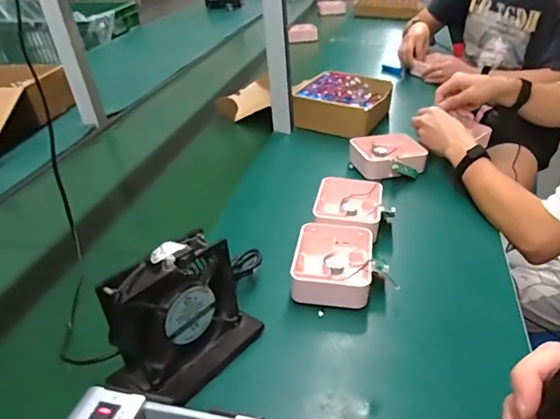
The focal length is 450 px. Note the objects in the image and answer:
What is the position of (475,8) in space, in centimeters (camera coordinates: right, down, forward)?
(59.8, -60.7, 138.4)

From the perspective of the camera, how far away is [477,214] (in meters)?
0.712

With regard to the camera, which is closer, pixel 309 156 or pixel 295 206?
pixel 295 206

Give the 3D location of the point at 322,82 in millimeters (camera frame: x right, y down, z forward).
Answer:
(101, -283, 1049)

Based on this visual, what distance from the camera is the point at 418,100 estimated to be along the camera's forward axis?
4.307ft

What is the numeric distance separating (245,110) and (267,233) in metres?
0.460

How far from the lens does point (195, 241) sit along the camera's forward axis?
456 mm

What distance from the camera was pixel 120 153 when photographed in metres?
1.111

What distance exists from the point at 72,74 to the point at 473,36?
1120mm

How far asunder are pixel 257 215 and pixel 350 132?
330 mm

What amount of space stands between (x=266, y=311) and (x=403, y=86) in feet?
3.272

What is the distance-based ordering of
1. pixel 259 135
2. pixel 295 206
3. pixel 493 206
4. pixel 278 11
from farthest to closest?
pixel 259 135 → pixel 278 11 → pixel 295 206 → pixel 493 206

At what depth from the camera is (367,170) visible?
816mm

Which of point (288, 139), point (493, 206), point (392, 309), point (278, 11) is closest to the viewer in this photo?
point (392, 309)

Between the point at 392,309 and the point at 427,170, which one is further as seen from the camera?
the point at 427,170

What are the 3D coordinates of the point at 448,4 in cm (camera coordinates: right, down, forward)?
(58.3, -69.6, 156.9)

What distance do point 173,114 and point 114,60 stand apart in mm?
756

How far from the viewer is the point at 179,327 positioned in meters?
0.434

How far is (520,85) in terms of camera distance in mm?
879

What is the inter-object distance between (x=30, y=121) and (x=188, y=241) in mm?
786

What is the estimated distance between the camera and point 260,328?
50.2 cm

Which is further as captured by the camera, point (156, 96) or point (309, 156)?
point (156, 96)

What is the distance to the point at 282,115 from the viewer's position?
979 millimetres
